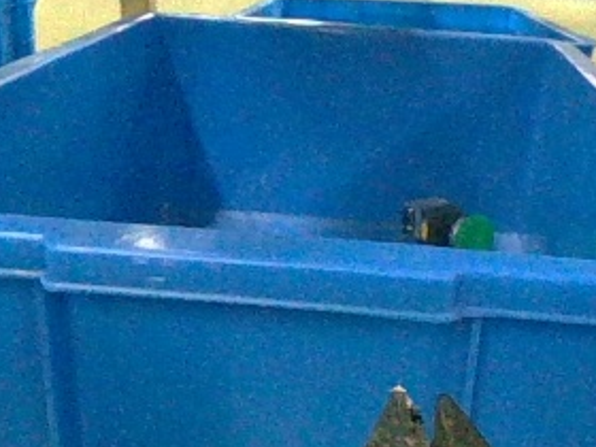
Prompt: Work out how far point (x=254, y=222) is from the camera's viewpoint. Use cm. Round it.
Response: 74cm.

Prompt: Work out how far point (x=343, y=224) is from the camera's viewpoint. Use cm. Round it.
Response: 74cm.

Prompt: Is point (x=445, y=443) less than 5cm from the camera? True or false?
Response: False.

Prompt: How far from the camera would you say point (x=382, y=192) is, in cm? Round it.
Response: 73cm.

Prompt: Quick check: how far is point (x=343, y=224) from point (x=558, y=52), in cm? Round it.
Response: 23cm.

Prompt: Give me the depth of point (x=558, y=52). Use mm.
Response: 645mm.

